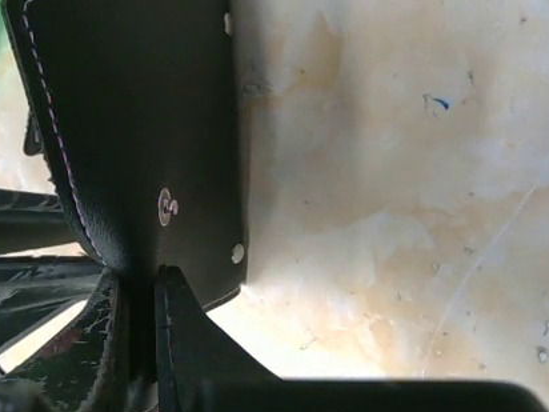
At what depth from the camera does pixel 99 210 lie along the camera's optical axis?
12.1 centimetres

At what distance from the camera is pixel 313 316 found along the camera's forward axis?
186mm

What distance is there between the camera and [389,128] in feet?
0.496

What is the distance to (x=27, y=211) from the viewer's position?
0.499ft

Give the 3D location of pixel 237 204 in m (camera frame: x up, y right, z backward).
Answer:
(0.000, -0.012, -0.177)

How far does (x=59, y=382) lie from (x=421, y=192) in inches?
4.09

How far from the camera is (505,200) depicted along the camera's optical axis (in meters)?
0.138

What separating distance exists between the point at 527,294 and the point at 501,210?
2.0cm

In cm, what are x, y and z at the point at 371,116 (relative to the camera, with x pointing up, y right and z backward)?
(2.3, 2.4, -15.3)

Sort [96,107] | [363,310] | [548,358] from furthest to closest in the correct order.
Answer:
[363,310] → [548,358] → [96,107]

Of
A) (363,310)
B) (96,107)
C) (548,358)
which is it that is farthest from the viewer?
(363,310)

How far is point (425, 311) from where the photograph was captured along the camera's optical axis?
159mm

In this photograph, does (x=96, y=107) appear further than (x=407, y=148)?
No

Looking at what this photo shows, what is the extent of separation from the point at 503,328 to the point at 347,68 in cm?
7.3

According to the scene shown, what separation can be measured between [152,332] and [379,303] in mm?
77

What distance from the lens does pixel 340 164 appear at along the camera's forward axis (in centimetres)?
16.4

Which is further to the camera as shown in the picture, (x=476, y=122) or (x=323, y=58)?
(x=323, y=58)

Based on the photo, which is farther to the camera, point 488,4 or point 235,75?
point 235,75

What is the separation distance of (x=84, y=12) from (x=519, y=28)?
0.291 feet

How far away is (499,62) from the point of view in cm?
13.0

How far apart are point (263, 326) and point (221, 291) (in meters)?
0.035

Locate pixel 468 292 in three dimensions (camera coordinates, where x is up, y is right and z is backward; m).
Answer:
(-0.021, 0.046, -0.150)

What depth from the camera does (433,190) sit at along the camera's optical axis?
148 millimetres
